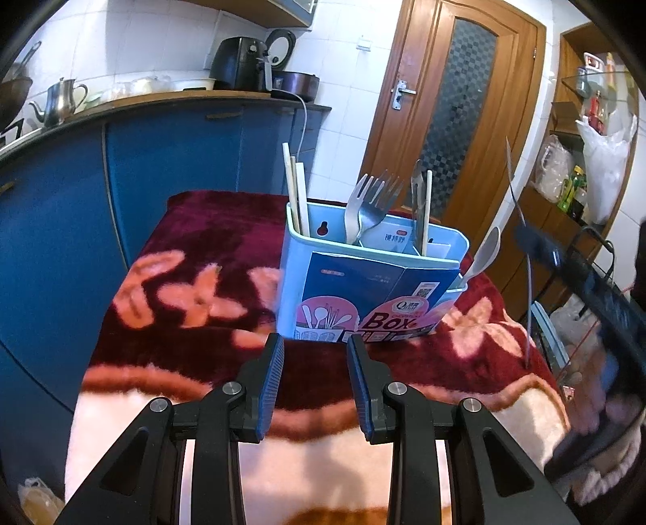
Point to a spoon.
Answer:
(483, 253)

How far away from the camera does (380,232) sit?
0.23 metres

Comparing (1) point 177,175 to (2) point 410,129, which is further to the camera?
(2) point 410,129

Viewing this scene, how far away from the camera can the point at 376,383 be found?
0.269ft

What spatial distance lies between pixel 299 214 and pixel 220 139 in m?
0.61

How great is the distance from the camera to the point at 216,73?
0.73 meters

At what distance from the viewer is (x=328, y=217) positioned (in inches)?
8.59

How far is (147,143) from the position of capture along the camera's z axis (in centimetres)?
39.0

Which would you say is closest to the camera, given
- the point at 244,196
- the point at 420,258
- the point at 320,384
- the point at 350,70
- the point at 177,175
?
the point at 420,258

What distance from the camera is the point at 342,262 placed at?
0.17 m

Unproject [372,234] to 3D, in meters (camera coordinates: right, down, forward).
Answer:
(0.054, -0.041, 0.235)

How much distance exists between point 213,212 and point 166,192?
0.872 feet

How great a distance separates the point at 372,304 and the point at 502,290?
1.15 m

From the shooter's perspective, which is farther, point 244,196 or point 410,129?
point 410,129

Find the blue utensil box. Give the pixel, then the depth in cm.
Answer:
(363, 291), 18.3 cm

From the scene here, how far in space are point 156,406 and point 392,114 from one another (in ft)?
4.80

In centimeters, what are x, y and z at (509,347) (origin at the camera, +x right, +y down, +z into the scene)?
(27.2, 10.2, 26.6)

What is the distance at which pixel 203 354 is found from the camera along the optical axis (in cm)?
19.6

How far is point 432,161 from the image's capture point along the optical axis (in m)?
1.19
